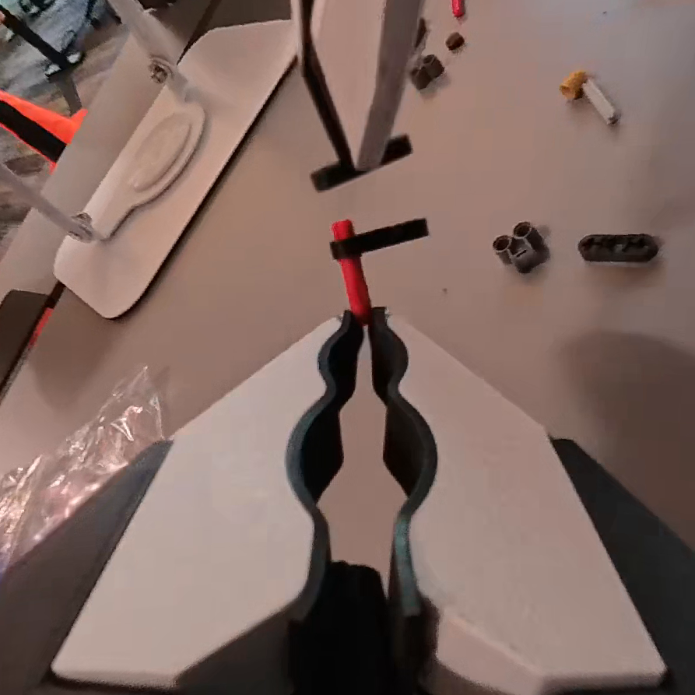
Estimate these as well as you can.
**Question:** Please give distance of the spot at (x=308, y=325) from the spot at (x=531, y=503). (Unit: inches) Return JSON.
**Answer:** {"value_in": 7.9}

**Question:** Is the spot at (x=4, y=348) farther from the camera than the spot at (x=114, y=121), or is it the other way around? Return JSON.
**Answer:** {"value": "spot at (x=114, y=121)"}

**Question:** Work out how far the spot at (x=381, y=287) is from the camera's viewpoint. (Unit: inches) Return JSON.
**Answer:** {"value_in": 10.1}

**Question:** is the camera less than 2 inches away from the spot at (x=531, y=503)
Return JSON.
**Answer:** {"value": false}

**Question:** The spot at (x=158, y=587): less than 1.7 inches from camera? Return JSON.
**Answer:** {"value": false}

